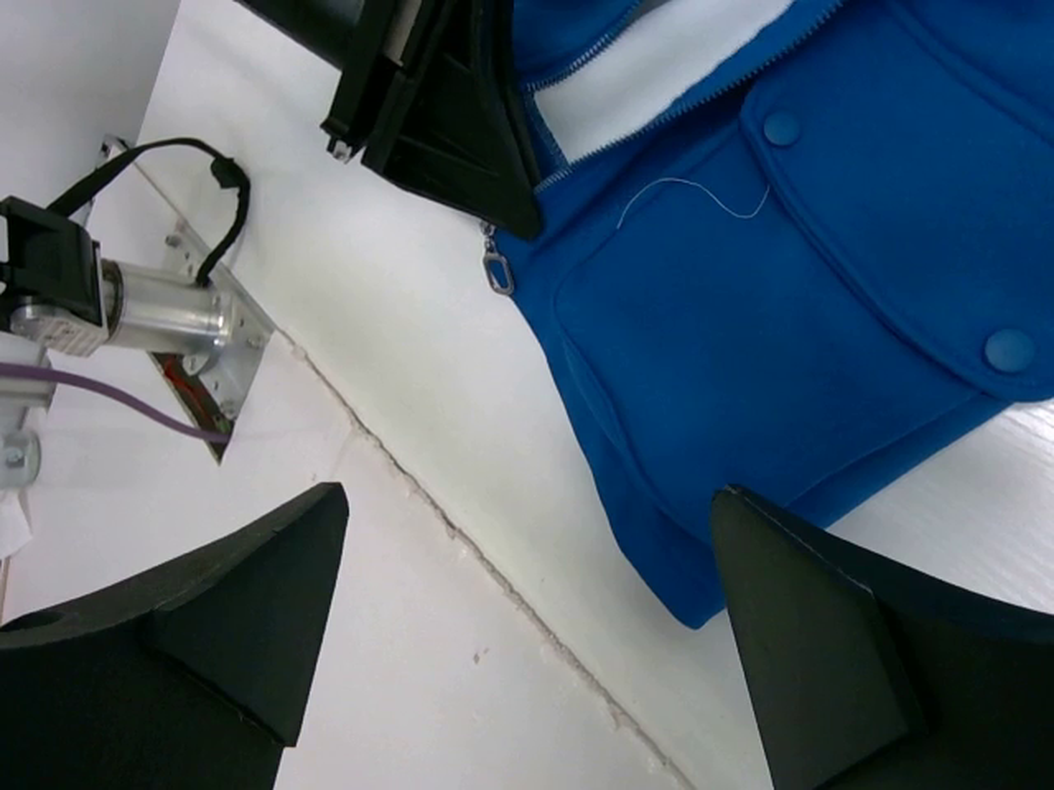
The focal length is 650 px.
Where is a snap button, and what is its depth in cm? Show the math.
Pixel: (1008, 349)
Opposite edges: (1009, 329), (1009, 372)
Size in the image = 372 − 329 = 43 px
Real size ≈ 1.4 cm
Distance = focal length × real size ÷ size in the image = 650 × 1.4 ÷ 43 = 21.2 cm
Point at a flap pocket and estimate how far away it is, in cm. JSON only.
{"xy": [913, 168], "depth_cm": 22.4}
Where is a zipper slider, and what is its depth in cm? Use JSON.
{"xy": [496, 264], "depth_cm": 35.2}
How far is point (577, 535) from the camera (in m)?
0.326
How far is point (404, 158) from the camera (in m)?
0.289
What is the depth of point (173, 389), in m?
0.581
